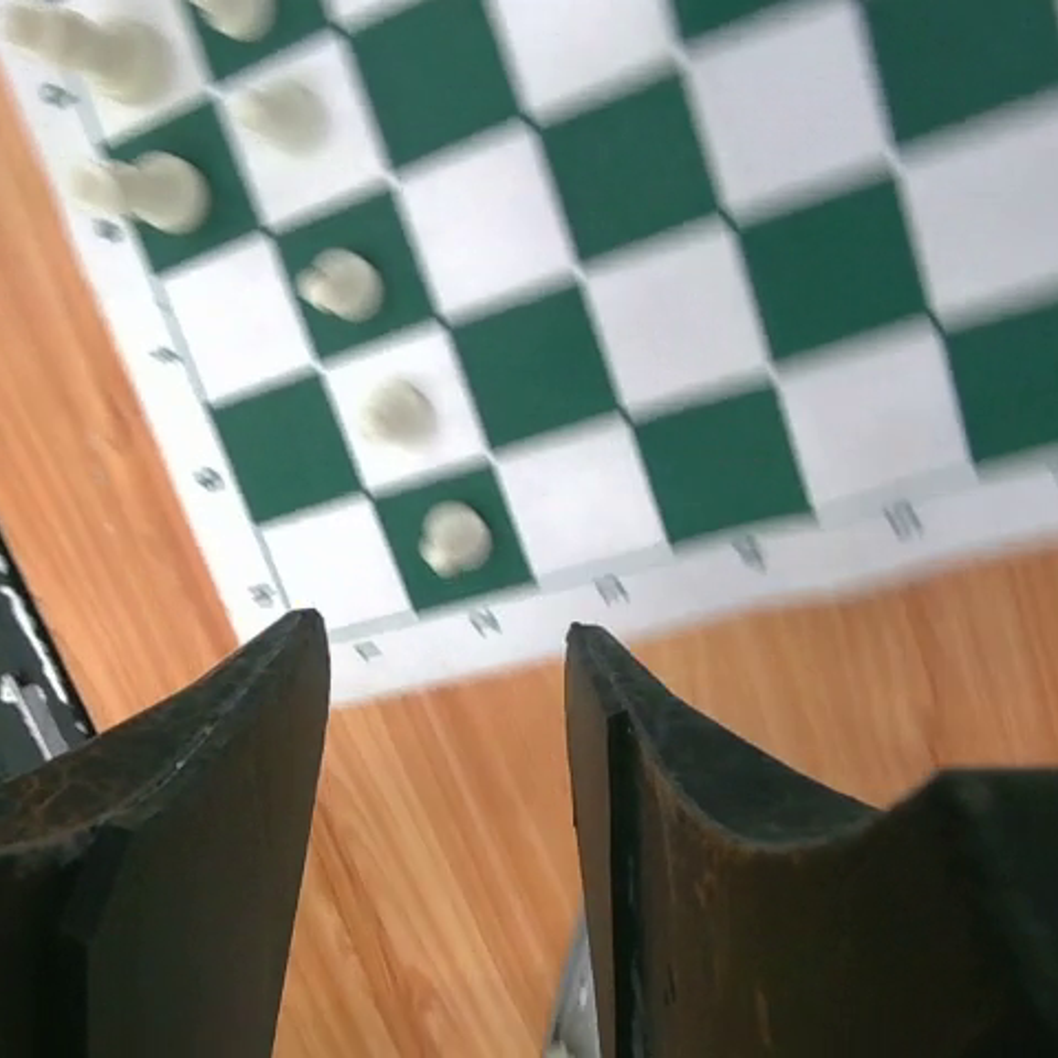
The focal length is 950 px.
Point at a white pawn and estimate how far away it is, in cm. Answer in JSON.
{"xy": [148, 188], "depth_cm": 24.0}
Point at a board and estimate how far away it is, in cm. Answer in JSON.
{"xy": [889, 287], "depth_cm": 21.4}
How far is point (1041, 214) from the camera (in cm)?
20.3
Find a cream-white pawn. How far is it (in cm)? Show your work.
Pixel: (452, 549)
Edge pixels: (428, 515), (480, 567)
Size in the image = √((480 − 428)² + (567 − 515)²) = 74 px
Actual size ≈ 2.0 cm
Depth = focal length × actual size / size in the image = 950 × 2.0 / 74 = 25.7 cm
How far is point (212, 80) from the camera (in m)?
0.239
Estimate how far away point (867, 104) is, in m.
0.205
